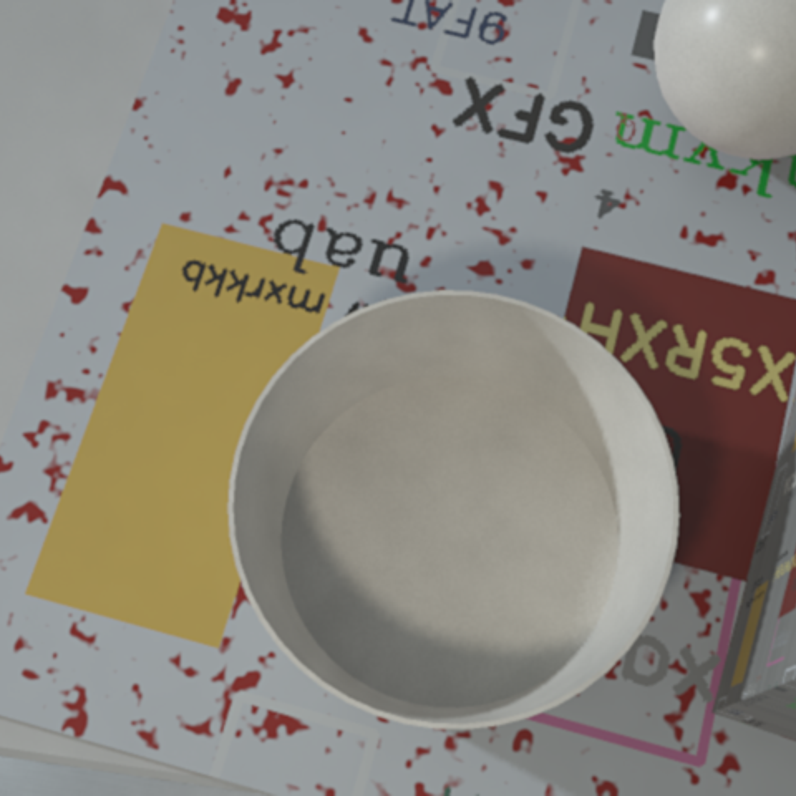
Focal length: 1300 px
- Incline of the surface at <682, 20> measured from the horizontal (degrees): 62
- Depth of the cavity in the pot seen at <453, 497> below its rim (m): 0.040
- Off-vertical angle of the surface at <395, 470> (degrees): 90
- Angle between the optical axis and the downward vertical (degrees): 18
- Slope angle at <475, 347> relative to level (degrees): 79
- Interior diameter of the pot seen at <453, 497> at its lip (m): 0.102
